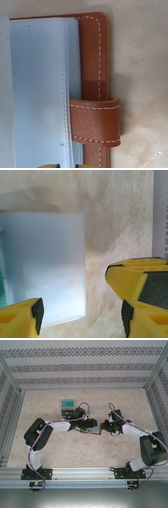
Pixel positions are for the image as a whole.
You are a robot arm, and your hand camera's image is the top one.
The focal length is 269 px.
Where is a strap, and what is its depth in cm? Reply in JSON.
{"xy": [95, 123], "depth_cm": 12.0}
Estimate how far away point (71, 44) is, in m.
0.123
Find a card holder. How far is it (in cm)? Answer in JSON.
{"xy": [90, 67], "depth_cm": 12.8}
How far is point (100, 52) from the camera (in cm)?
12.7
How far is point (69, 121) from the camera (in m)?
0.126
